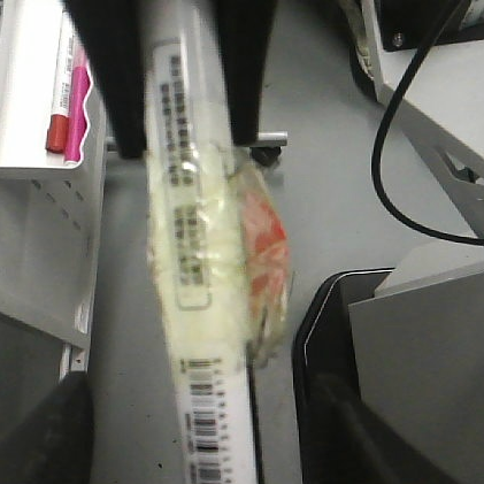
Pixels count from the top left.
Prompt: What's the hand-relative offset to the pink marker located at (81, 77), in cm? Leave out the unit. Use signs: + is left and down and forward.
Response: [9.8, -4.1, 42.3]

